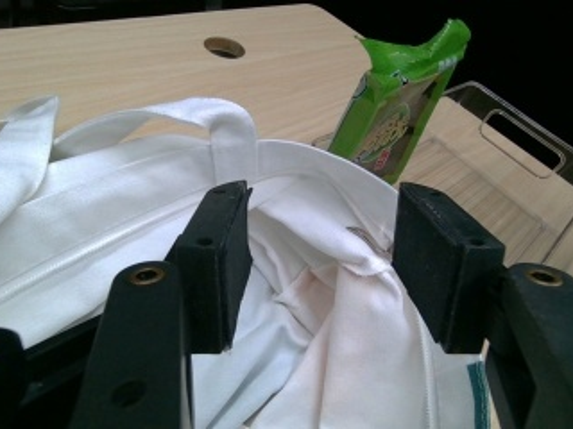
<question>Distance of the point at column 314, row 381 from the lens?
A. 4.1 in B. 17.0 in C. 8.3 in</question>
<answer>C. 8.3 in</answer>
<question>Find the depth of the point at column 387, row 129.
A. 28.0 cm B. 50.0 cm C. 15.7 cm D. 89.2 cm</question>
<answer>A. 28.0 cm</answer>
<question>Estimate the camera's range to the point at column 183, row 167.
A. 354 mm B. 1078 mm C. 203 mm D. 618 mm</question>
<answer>C. 203 mm</answer>
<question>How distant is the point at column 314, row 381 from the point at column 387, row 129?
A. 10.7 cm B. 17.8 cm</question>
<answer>B. 17.8 cm</answer>
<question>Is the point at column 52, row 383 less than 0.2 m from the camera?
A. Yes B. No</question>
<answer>A. Yes</answer>
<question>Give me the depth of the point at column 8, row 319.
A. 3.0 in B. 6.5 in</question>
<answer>B. 6.5 in</answer>
